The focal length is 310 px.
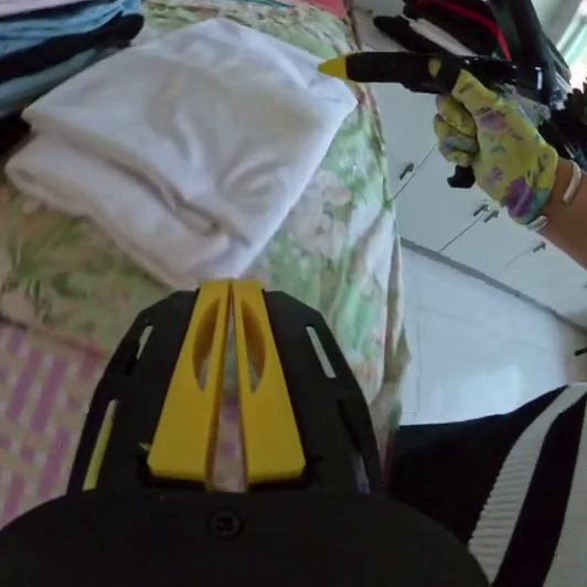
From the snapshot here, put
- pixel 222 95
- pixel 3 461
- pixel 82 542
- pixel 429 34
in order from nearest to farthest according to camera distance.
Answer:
pixel 82 542 < pixel 3 461 < pixel 222 95 < pixel 429 34

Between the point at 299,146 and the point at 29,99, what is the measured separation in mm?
435

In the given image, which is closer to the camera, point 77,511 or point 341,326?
point 77,511

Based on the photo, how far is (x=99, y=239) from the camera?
286mm

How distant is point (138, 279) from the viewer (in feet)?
0.933

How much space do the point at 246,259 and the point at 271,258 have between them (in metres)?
0.043

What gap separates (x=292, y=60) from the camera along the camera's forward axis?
46.8 cm

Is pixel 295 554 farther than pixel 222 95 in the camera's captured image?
No

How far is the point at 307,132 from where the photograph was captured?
40.4 cm

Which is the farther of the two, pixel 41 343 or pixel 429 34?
pixel 429 34

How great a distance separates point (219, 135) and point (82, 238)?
0.202 metres

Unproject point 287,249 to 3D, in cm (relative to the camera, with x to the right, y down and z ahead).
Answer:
(-0.7, -5.2, 37.2)

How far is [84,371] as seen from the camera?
0.950 feet

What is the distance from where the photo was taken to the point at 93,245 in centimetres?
28.3

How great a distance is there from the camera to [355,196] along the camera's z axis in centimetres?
47.8

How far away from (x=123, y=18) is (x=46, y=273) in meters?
0.494

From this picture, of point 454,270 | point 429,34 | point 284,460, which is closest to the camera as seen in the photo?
point 284,460

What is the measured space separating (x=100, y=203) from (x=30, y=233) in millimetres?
108

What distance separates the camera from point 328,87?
495 millimetres

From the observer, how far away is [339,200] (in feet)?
1.485

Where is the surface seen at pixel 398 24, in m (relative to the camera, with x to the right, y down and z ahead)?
(0.544, -1.219, 1.088)

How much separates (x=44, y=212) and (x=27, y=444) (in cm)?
27.2

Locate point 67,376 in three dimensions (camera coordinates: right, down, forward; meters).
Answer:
(-0.248, 0.096, 0.280)
